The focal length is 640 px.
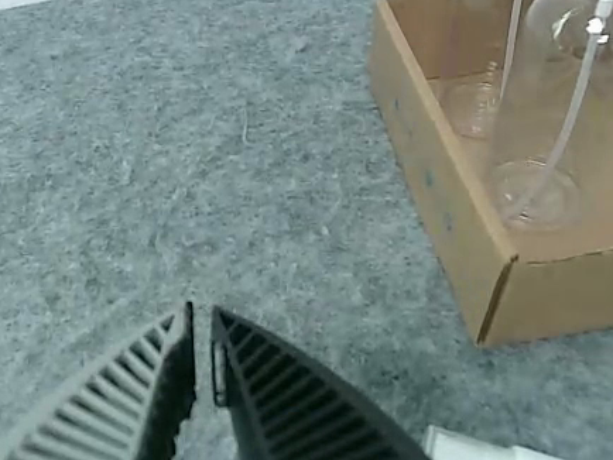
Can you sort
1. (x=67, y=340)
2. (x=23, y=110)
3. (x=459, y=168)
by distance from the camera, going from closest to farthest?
(x=459, y=168)
(x=67, y=340)
(x=23, y=110)

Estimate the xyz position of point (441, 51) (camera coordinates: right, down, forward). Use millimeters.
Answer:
(65, -86, 312)

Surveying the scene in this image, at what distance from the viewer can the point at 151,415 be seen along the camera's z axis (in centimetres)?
9.6

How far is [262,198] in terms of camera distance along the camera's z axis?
0.28 m

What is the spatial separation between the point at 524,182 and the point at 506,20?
64 mm

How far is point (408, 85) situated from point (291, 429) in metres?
0.19

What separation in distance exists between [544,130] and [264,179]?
0.390 ft

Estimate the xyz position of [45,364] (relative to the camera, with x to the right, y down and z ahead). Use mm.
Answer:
(-96, 50, 231)

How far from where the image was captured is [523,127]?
234mm

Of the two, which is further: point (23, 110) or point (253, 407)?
point (23, 110)

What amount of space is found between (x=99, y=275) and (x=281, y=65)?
157 mm

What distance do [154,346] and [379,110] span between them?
8.84 inches

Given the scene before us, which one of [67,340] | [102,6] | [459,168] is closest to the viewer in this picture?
[459,168]

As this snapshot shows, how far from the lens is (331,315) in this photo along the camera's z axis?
240mm

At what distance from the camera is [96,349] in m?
0.23

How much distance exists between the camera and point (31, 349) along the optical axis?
0.772 ft

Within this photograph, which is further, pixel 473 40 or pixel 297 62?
pixel 297 62

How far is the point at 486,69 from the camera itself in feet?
1.00

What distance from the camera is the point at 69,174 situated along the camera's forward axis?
29.7cm

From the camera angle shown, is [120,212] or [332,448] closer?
[332,448]

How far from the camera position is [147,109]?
12.83 inches

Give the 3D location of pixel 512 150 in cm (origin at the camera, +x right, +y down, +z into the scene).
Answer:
(7.8, -3.0, 24.9)

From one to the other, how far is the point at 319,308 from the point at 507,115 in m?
0.10
